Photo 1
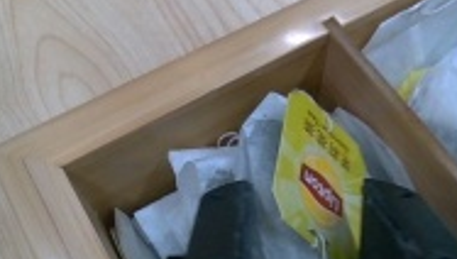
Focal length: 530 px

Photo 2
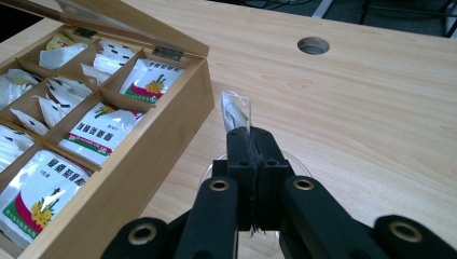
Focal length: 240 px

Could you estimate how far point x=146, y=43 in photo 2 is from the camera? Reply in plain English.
The camera is 27.1 cm from point x=146, y=43 in photo 2.
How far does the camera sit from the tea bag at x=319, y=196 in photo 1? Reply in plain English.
Estimated at 8.7 cm.
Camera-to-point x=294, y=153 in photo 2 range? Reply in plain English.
Roughly 25.6 cm from the viewpoint.
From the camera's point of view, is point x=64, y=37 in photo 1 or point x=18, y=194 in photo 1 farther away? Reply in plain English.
Looks like point x=64, y=37 in photo 1.
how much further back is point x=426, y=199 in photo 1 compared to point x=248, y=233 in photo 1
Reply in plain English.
3.6 cm.
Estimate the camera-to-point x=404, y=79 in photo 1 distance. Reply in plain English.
Roughly 13.9 cm from the viewpoint.
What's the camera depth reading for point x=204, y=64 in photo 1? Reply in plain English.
12.0 cm or so.
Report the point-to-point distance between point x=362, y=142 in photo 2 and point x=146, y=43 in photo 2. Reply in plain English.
Close to 26.9 cm.
